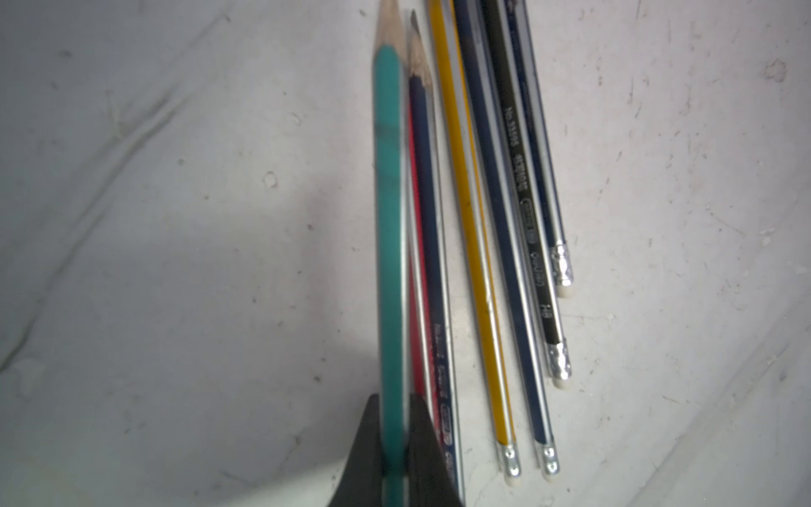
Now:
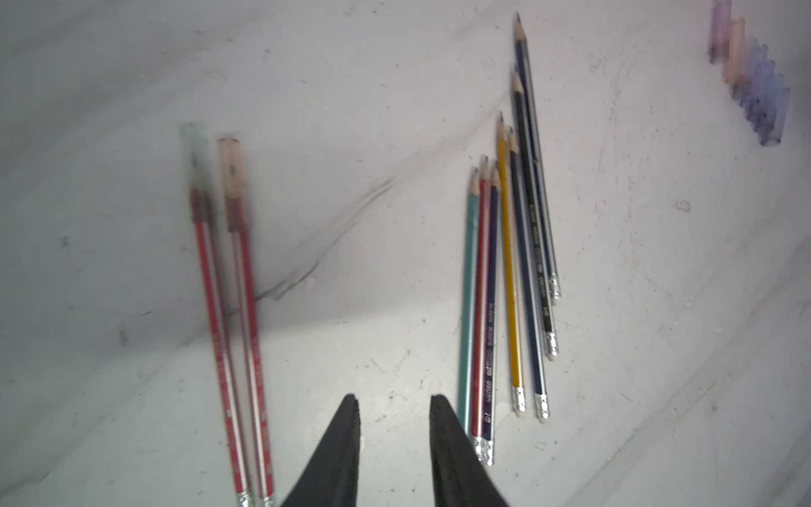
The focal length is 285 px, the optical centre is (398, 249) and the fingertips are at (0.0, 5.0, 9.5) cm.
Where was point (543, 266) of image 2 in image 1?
[539, 231]
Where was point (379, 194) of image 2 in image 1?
[148, 135]
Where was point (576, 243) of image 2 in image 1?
[596, 174]
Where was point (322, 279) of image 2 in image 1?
[54, 356]
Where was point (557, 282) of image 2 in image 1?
[565, 256]
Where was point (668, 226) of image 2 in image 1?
[749, 112]
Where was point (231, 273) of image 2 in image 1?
out of view
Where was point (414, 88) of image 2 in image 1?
out of view
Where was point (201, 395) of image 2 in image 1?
out of view
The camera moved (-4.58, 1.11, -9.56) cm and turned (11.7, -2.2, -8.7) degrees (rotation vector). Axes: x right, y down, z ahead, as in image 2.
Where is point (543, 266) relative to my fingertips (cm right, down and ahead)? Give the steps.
Match in image 1: (539, 231)
Lens distortion: small
Corrected for the turn = (539, 231) rotated by (-11.7, 2.2, 8.7) degrees = (552, 313)
Disparity in y = 313 - 266 = 47 px
Pixels from centre = 313 - 249 = 64 px
Depth = (focal length * move down - pixels from centre * move ahead) / disparity = (285 * 1.11 - 64 * (-9.56)) / 47 = (316.35 - (-611.84)) / 47 = 928.19 / 47 = 19.7 cm
Right of the camera = (x - centre x) * depth / focal length = (543 - 398) * 19.7 / 285 = 10.0 cm
Down from the camera = (y - centre y) * depth / focal length = (266 - 249) * 19.7 / 285 = 1.2 cm
Offset = (right, down, depth) - fingertips = (10.0, 1.2, 19.7) - (0.0, 5.0, 9.5) = (10.0, -3.8, 10.2) cm
Between the fingers? no
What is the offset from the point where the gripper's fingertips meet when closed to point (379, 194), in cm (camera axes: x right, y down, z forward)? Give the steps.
Match in image 1: (148, 135)
Lens distortion: small
Corrected for the turn = (148, 135) rotated by (-11.7, 2.2, 8.7) degrees = (196, 169)
Disparity in x = 196 - 379 = -183 px
Pixels from centre = 196 - 398 = -202 px
Depth = (focal length * move right - pixels from centre * move ahead) / disparity = (285 * (-4.58) - (-202) * (-9.56)) / (-183) = (-1305.3 - 1931.12) / (-183) = -3236.42 / (-183) = 17.7 cm
Right of the camera ~ -1.2 cm
Down from the camera ~ -3.2 cm
Offset = (right, down, depth) - fingertips = (-1.2, -3.2, 17.7) - (0.0, 5.0, 9.5) = (-1.2, -8.2, 8.2) cm
Between the fingers? no
